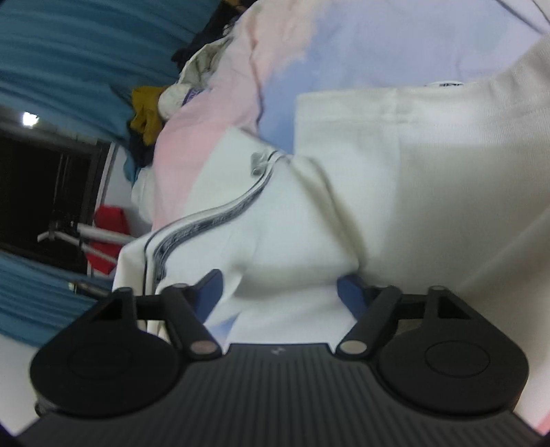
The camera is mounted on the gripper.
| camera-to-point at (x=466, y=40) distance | 4.5in |
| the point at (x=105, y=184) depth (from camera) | 50.6in |
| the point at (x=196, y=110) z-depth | 15.8in |
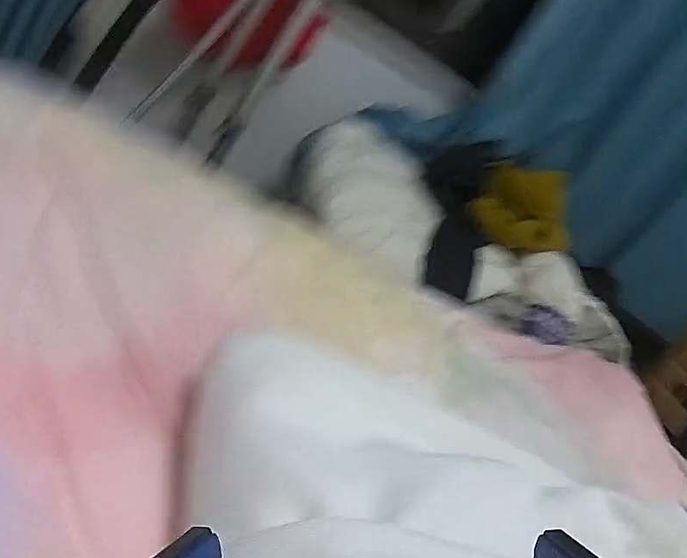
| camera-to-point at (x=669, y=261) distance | 73.2in |
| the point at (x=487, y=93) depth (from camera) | 61.4in |
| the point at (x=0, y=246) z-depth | 14.7in |
